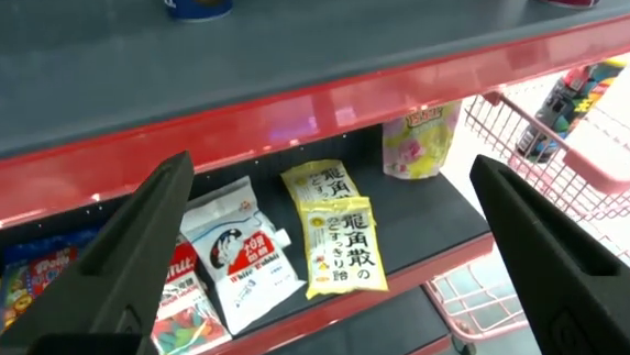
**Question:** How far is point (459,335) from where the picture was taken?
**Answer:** approx. 93.3 cm

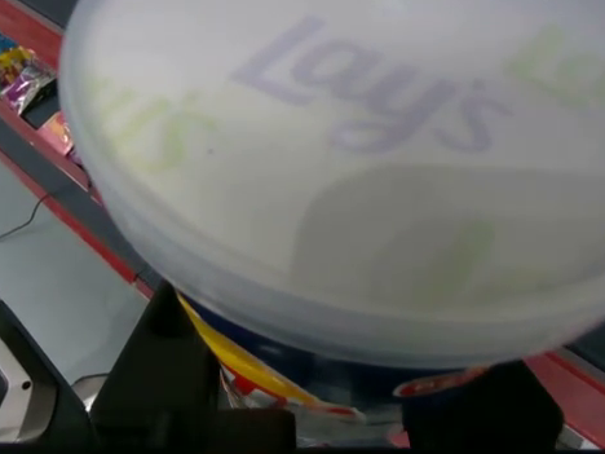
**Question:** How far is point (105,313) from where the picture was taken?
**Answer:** approx. 118.2 cm

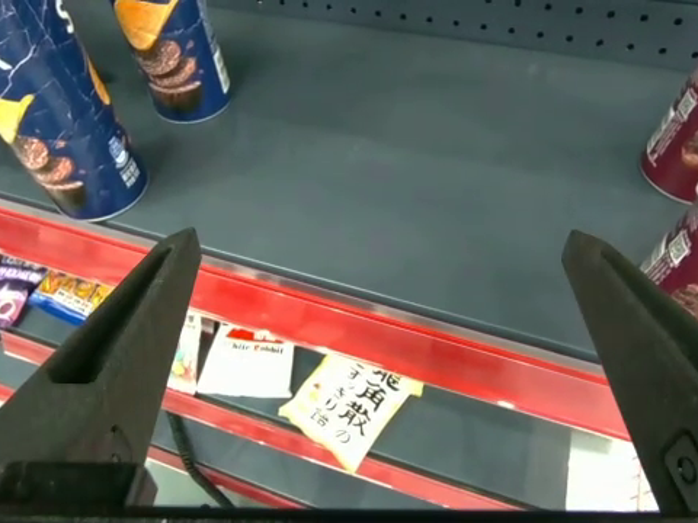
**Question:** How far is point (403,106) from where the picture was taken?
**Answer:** approx. 39.0 cm

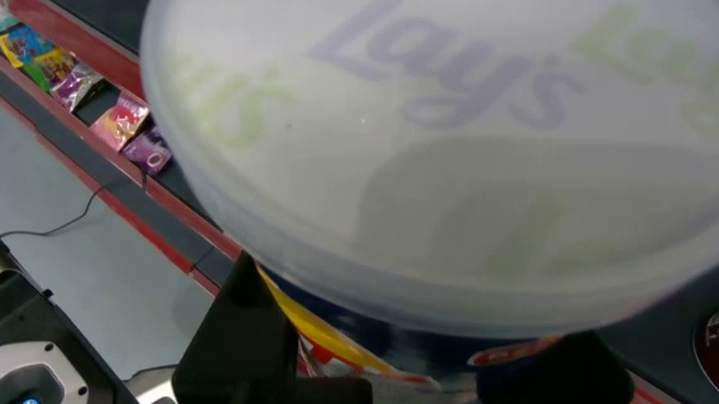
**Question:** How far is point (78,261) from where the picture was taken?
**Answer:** approx. 125.3 cm

